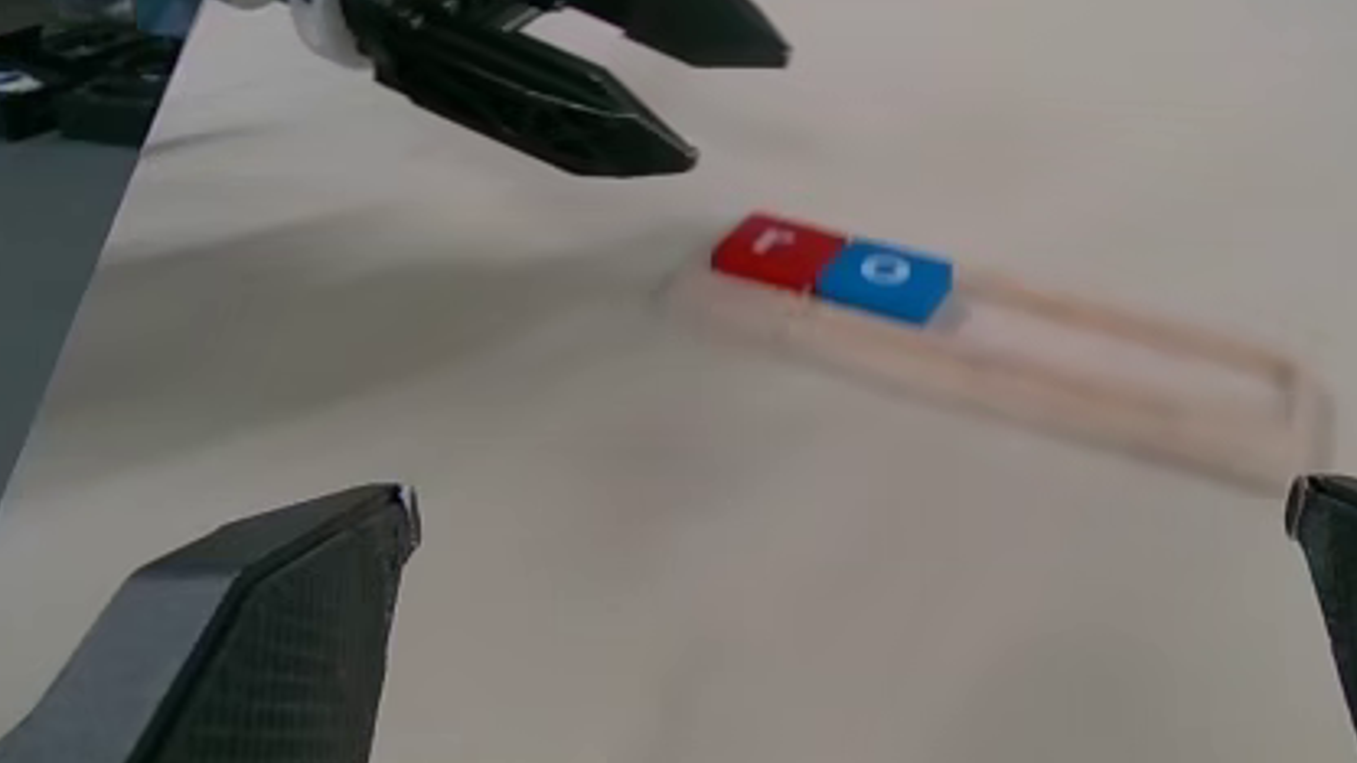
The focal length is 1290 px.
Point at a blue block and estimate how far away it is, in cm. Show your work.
Position in the image: (892, 282)
Edge pixels: (833, 264), (943, 296)
Span in pixels = sqrt((943 - 833)^2 + (296 - 264)^2) = 115 px
True span: about 3.4 cm
Depth = focal length * true span / span in pixels = 1290 * 3.4 / 115 = 38.1 cm
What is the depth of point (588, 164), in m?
0.321
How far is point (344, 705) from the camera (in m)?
0.086
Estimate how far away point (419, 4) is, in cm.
31.3
